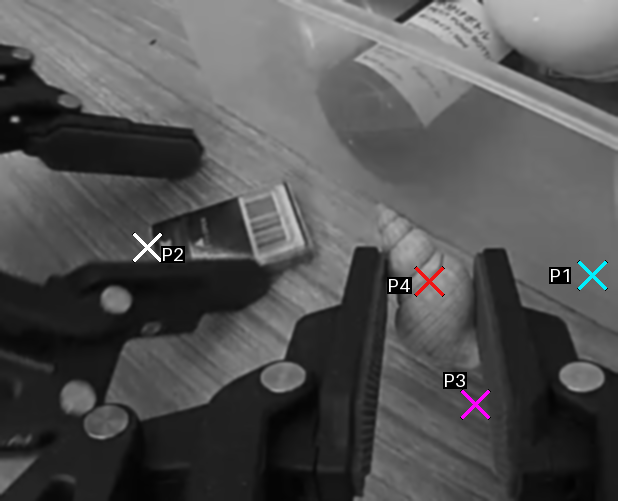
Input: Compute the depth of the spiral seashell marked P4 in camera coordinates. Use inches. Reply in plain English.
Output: Depth: 4.6in.
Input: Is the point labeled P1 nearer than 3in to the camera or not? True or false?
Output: False.
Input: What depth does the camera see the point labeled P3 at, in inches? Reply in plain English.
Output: Its depth is about 5.6in.
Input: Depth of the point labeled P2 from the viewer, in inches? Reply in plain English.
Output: Around 7.2in.
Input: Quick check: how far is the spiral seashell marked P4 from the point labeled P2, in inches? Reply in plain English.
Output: Approximately 4.0in.
